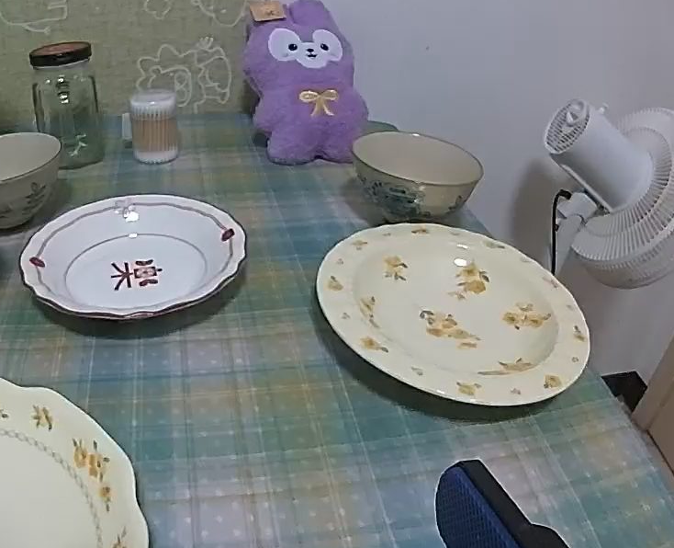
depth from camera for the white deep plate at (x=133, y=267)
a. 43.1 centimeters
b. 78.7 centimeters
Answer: a
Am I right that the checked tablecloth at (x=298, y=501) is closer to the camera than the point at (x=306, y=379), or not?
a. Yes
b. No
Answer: a
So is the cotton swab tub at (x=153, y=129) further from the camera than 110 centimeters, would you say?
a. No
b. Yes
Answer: a
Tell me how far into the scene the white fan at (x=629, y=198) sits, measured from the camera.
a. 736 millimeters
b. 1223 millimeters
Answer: a
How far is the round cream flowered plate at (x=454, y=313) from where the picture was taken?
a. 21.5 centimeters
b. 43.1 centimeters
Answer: b
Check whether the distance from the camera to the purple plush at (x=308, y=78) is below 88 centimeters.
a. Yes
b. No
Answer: a
